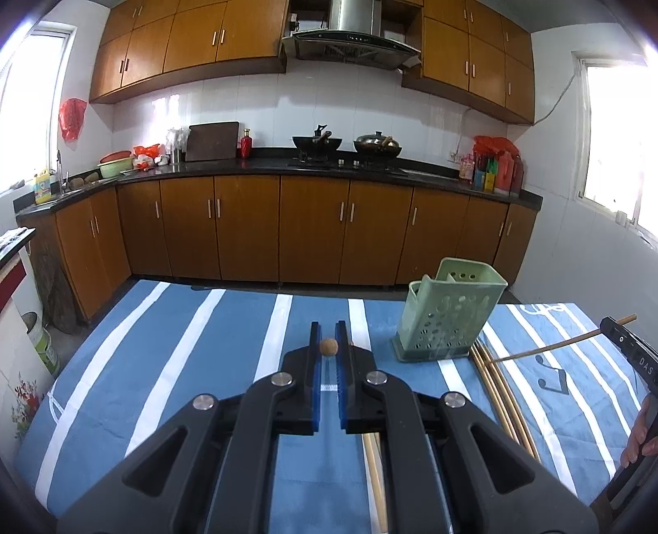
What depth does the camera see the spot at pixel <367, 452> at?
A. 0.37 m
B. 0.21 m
B. 0.21 m
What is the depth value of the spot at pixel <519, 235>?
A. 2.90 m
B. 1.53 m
B. 1.53 m
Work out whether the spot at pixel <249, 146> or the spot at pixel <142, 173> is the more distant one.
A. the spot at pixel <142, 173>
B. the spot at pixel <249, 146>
B. the spot at pixel <249, 146>
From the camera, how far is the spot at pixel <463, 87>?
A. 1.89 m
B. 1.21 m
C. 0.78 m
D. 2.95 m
B. 1.21 m
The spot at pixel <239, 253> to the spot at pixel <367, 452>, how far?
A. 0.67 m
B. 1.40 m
B. 1.40 m
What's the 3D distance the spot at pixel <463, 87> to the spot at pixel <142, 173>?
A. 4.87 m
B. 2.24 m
B. 2.24 m
